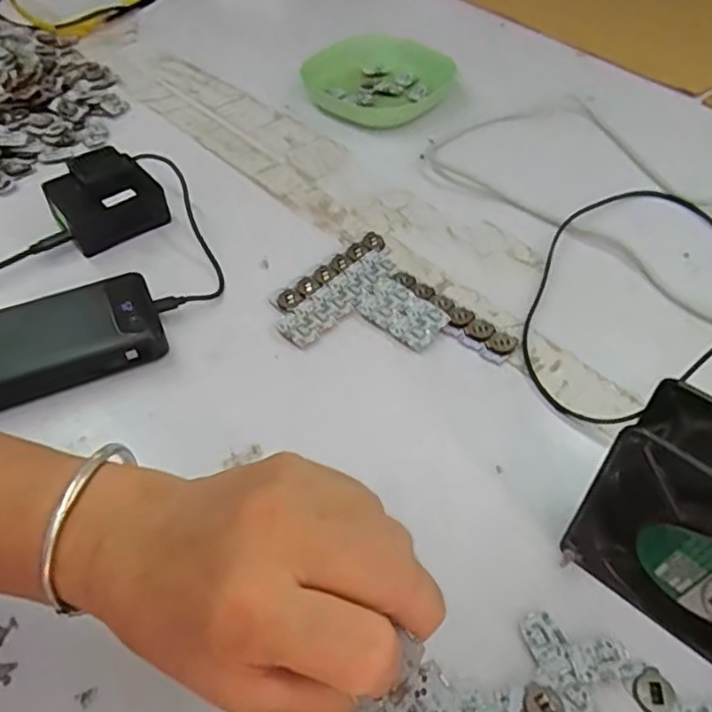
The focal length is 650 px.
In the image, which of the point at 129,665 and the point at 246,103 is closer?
the point at 129,665

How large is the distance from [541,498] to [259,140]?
1.423ft

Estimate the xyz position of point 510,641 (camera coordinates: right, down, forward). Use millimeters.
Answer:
(78, 143, 327)

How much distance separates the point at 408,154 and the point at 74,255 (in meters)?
0.31

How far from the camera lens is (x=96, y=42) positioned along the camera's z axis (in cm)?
78.2

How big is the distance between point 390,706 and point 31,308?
1.207 ft

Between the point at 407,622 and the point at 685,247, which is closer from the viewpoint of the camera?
the point at 407,622

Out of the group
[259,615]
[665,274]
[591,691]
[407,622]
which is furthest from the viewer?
[665,274]

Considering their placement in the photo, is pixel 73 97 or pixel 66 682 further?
pixel 73 97

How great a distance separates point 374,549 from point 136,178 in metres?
0.41

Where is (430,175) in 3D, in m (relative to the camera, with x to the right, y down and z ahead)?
(0.067, -0.162, 0.586)

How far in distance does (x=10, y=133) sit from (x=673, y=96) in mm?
663

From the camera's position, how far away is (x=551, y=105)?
654 mm

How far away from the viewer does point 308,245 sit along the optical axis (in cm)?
51.6

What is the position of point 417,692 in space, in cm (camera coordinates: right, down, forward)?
(1.9, 10.5, 20.3)

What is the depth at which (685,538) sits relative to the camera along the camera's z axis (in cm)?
28.0

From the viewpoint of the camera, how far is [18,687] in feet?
1.03

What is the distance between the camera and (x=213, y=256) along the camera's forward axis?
0.52 meters

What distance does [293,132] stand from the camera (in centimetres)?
64.0

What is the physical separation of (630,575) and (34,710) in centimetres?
29.6

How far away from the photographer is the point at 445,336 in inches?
17.91

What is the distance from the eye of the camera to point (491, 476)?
392 millimetres

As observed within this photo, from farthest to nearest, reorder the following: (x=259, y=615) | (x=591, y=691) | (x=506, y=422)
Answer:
(x=506, y=422) → (x=591, y=691) → (x=259, y=615)
